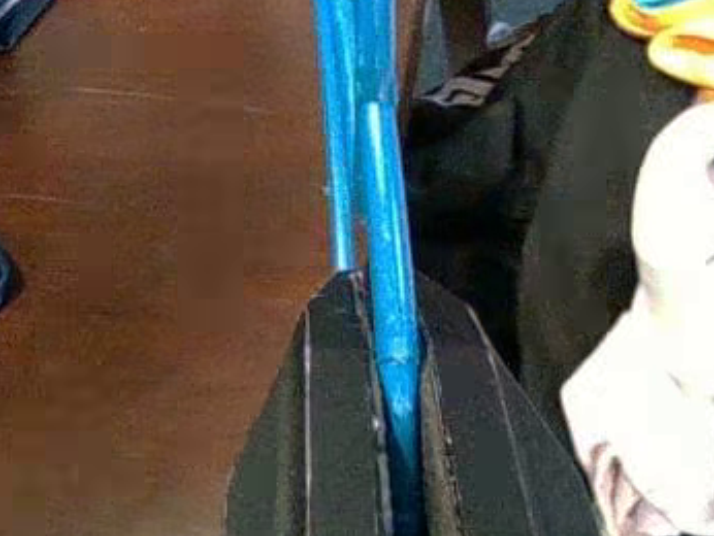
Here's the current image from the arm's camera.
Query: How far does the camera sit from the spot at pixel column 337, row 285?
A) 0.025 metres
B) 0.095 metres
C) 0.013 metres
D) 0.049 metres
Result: B)
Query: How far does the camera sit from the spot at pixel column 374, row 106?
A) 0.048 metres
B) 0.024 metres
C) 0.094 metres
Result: C)
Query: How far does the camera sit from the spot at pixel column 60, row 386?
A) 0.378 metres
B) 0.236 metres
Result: B)
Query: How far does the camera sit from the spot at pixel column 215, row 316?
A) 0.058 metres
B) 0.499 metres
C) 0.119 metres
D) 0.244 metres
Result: D)
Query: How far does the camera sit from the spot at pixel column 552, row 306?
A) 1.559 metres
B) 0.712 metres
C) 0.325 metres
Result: C)
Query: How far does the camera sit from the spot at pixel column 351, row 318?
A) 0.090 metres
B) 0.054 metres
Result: A)
